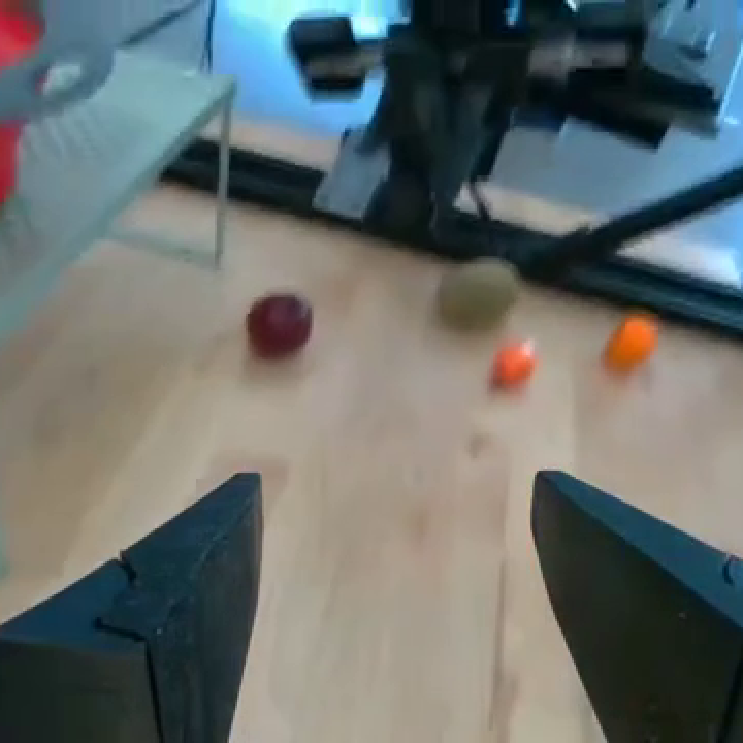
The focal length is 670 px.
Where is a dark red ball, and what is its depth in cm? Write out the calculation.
Pixel: (279, 322)
Endpoints: (246, 327), (312, 327)
Span in pixels = 312 - 246 = 66 px
Real span ≈ 4.7 cm
Distance = focal length × real span / span in pixels = 670 × 4.7 / 66 = 47.7 cm
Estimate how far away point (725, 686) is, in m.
0.06
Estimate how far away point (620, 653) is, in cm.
8.0
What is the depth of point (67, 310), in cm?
48.5
